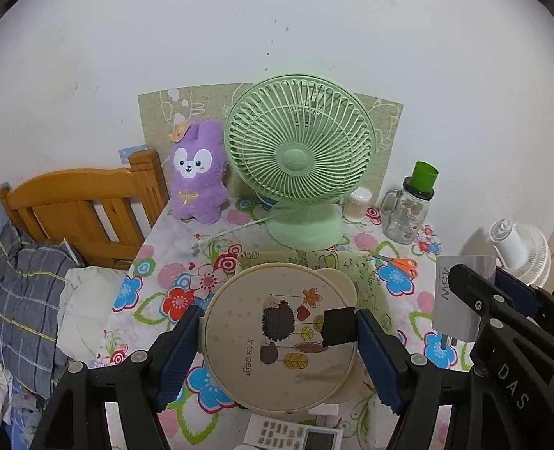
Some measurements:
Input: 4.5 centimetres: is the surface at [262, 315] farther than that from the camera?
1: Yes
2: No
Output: 1
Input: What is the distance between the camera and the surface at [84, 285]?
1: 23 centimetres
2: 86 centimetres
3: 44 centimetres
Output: 3
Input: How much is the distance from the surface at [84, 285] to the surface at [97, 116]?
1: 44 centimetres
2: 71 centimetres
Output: 1
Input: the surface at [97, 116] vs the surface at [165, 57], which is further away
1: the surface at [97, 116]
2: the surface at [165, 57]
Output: 1
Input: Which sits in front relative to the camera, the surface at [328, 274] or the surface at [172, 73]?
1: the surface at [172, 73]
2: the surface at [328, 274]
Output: 2
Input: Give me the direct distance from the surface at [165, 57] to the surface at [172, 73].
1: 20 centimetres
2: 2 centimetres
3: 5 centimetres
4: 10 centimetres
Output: 3
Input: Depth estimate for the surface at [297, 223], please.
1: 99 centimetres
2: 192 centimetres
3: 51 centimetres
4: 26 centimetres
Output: 3
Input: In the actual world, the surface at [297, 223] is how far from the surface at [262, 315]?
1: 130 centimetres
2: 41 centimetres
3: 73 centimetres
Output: 2
